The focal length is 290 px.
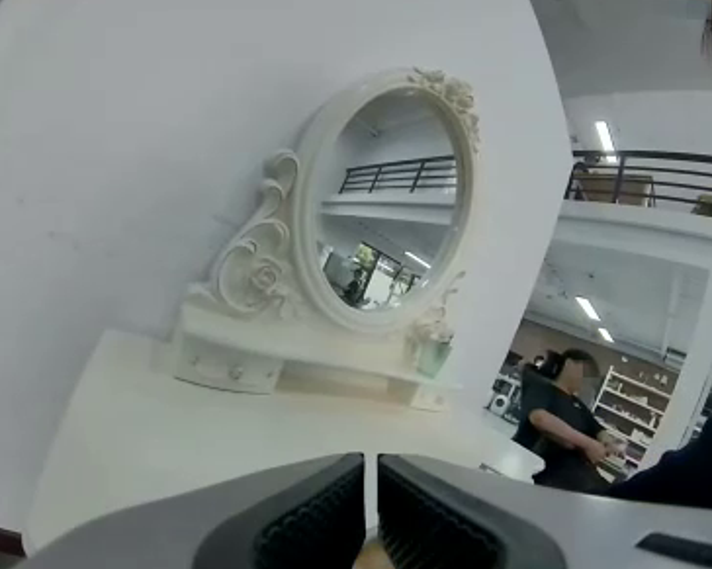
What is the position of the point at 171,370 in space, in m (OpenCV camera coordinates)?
(-0.286, 0.127, 0.407)

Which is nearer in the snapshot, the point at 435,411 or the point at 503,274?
the point at 435,411

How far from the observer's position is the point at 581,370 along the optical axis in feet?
4.64

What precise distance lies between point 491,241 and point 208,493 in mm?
1003

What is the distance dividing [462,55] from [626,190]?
126.86 inches

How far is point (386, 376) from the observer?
64.7 cm

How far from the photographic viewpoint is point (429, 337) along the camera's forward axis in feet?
2.43

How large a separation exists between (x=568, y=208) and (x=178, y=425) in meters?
3.65

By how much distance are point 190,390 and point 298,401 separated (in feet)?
0.64

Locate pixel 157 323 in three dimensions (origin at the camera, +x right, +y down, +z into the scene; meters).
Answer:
(-0.372, 0.067, 0.500)

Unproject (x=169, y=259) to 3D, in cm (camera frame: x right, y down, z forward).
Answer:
(-33.8, -5.0, 49.5)

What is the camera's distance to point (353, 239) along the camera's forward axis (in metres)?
0.69

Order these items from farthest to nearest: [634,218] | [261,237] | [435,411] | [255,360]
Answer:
1. [634,218]
2. [435,411]
3. [261,237]
4. [255,360]

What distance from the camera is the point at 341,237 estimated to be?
2.180 ft

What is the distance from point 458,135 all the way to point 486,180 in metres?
0.18

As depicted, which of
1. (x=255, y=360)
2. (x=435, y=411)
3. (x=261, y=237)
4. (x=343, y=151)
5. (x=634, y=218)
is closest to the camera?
(x=255, y=360)

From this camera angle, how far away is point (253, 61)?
489 mm

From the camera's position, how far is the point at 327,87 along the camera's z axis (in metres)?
0.56

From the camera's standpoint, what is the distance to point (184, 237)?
503mm

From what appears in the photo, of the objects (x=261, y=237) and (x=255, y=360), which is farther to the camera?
(x=261, y=237)

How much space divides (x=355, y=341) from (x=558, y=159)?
4.093 feet

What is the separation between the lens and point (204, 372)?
1.369 feet

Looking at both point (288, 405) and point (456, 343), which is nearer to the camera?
point (288, 405)
